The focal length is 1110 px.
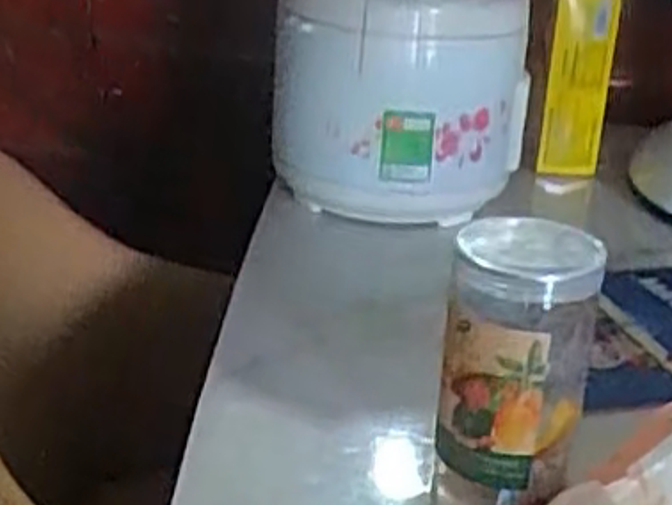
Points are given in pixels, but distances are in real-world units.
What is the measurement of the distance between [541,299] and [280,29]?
1.742 feet

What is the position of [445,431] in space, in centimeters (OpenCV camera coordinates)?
(6.3, 10.4, 64.2)

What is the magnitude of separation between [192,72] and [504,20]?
0.353 m

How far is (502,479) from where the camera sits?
63.4 cm

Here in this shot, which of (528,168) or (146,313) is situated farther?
(528,168)

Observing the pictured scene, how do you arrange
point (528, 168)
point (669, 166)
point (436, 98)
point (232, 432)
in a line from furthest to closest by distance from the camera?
point (528, 168) → point (669, 166) → point (436, 98) → point (232, 432)

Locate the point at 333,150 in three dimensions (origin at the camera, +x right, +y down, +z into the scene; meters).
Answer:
(-0.002, -0.096, 1.046)

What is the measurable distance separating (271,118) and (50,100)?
1.140ft

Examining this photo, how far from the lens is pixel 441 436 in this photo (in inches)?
25.38

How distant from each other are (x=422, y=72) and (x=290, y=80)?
13.4 centimetres

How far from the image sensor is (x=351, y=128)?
1028 mm

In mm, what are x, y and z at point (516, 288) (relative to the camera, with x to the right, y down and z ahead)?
(97, 20, 590)

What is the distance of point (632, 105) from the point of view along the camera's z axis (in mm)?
1493

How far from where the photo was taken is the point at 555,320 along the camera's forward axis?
608 millimetres

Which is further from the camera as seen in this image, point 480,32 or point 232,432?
point 480,32

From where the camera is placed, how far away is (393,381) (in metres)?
1.032

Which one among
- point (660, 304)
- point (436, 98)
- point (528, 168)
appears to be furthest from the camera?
point (528, 168)

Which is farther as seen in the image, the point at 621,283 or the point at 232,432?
the point at 621,283

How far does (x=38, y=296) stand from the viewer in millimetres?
1049

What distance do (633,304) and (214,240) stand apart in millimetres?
533

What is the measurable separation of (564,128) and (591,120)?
5.0cm

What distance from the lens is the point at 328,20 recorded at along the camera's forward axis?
99.6cm

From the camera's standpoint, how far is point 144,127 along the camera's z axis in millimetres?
1234
